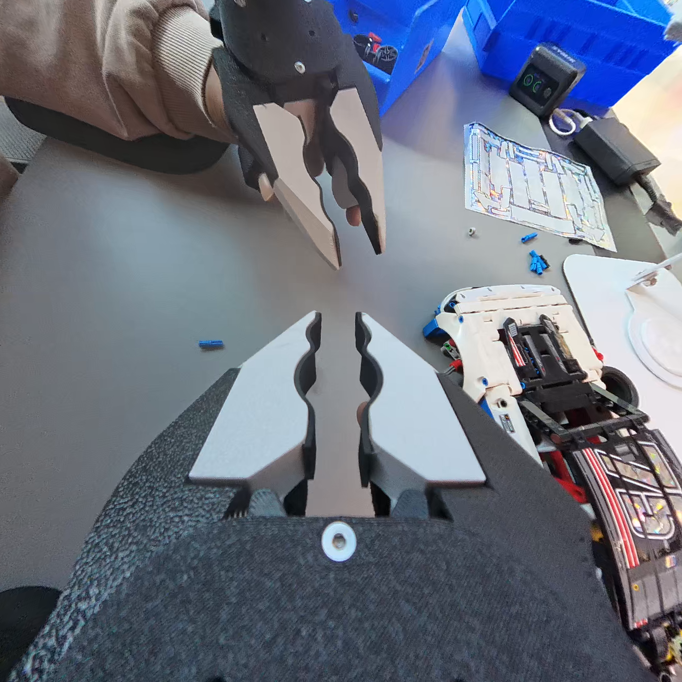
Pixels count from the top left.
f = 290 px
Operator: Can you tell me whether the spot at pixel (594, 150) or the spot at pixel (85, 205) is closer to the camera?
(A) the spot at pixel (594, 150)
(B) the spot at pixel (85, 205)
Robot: (B) the spot at pixel (85, 205)
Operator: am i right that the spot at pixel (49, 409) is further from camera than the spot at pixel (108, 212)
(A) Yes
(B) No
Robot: (B) No
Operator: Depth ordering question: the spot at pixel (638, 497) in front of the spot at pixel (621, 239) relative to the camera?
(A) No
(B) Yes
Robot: (B) Yes
